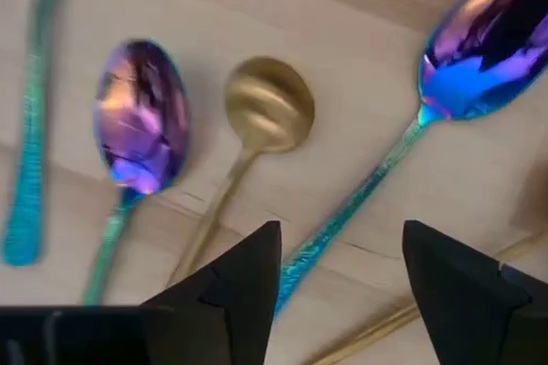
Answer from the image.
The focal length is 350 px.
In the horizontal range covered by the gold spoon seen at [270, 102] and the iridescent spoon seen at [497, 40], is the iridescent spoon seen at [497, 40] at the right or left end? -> right
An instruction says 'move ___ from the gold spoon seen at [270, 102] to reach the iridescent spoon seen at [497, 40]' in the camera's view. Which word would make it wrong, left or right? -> left
